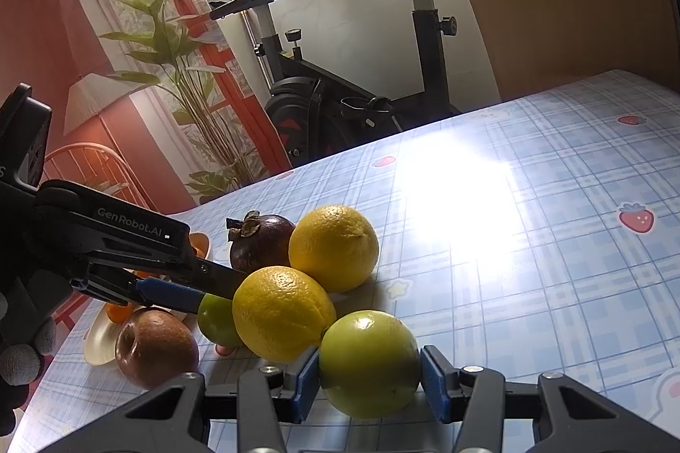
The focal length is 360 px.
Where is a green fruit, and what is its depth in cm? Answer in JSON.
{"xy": [370, 359], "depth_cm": 12.2}
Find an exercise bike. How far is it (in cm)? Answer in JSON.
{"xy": [321, 116], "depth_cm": 113.9}
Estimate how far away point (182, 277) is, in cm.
18.1
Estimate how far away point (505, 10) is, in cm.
40.5
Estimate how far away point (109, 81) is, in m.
0.73
